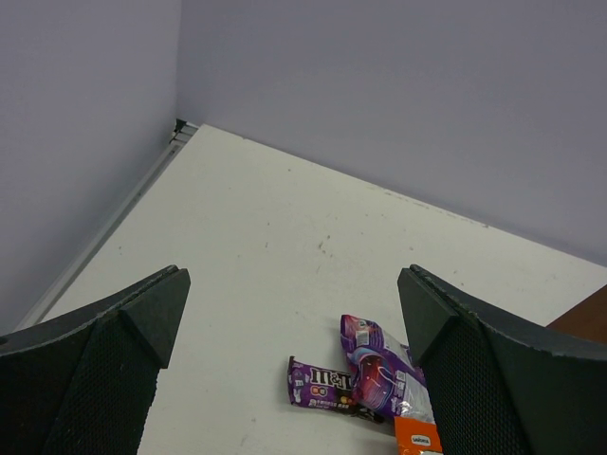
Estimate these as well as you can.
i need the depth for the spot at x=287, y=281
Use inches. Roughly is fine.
about 22 inches
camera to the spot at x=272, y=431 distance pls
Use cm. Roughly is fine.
about 41 centimetres
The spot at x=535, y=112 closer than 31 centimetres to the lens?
no
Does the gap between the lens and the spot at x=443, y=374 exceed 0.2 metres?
no
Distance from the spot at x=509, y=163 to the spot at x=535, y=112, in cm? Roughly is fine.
about 11 centimetres
